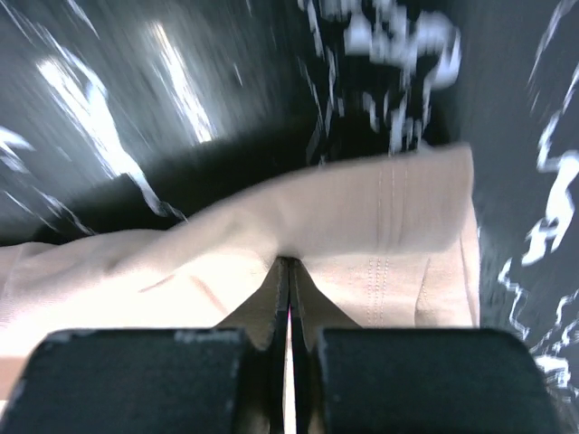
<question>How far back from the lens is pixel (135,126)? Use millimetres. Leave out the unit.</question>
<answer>109</answer>
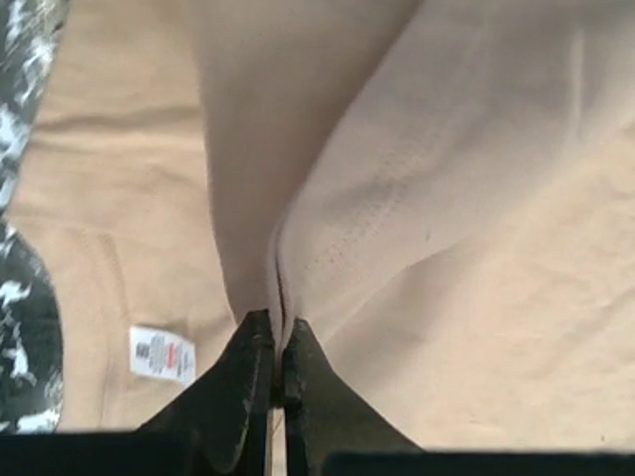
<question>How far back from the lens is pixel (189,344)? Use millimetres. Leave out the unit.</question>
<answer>303</answer>
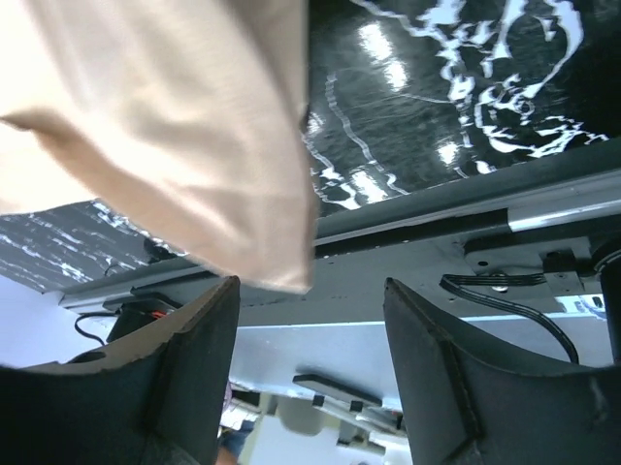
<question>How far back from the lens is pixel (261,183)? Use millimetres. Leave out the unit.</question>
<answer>144</answer>
